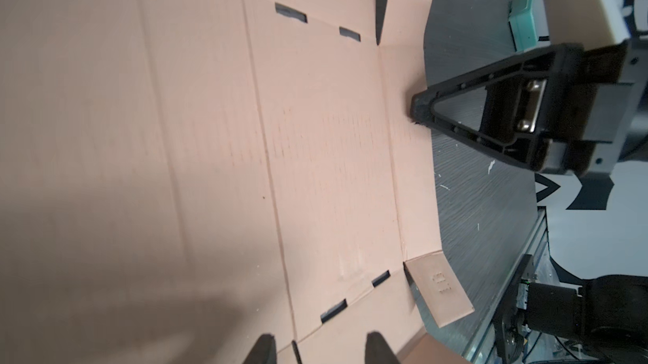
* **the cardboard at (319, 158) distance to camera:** 14 cm
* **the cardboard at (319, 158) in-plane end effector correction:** 0 cm to the right / 4 cm up
